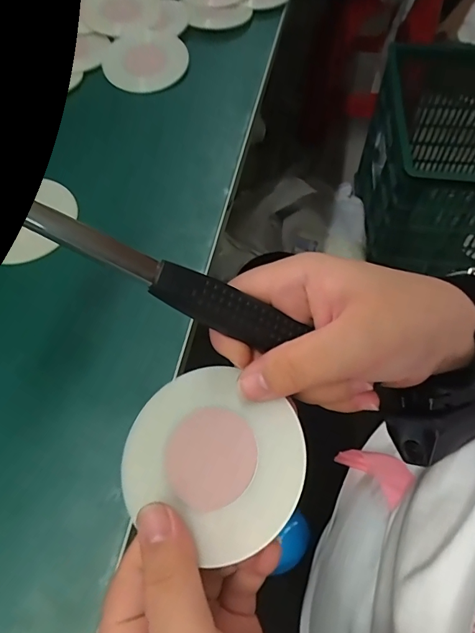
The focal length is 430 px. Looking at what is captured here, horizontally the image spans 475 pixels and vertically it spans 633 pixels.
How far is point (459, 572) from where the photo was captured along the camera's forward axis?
8.07 inches

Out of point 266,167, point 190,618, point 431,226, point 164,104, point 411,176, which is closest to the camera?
point 190,618

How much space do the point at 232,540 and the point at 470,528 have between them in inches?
4.97

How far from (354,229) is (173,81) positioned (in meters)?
0.771

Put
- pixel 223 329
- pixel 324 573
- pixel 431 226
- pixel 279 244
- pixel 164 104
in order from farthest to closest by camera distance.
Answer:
pixel 279 244
pixel 431 226
pixel 164 104
pixel 324 573
pixel 223 329

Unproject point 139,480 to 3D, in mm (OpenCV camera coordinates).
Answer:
(-47, 78, 202)

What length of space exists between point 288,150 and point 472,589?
1423 millimetres

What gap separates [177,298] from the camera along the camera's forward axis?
19.6 centimetres

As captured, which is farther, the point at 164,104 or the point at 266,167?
the point at 266,167

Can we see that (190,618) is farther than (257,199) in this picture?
No

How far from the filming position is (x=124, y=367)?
39.8 centimetres

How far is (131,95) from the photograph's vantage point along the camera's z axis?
17.07 inches

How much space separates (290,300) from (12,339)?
275 millimetres

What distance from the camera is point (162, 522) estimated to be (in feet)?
0.582

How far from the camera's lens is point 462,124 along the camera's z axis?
1.214 metres

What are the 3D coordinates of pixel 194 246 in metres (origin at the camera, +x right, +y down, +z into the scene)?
(-0.033, -0.055, 0.332)

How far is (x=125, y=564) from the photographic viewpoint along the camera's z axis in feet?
0.627

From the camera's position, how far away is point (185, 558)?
0.174 meters

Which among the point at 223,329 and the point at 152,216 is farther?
the point at 152,216

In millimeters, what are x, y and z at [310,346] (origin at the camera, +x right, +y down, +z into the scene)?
(32, 13, 188)

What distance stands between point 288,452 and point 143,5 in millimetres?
503

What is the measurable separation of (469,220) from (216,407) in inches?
35.96

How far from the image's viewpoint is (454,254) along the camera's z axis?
3.282 ft
